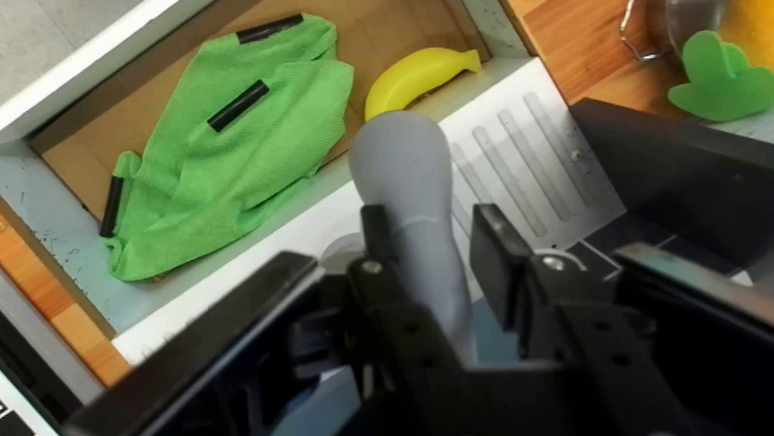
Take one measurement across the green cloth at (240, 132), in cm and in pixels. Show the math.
True span ≈ 25.3 cm
Edges: (129, 281), (325, 20)
Span in pixels = √((325 - 129)² + (281 - 20)²) = 326 px
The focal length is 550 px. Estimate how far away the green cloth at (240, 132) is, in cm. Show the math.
Distance = focal length × true span / span in pixels = 550 × 25.3 / 326 = 42.7 cm
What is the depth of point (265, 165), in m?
0.39
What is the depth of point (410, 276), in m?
0.16
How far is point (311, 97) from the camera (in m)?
0.38
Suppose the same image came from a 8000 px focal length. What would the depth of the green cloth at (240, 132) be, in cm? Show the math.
Distance = focal length × true span / span in pixels = 8000 × 25.3 / 326 = 620.9 cm
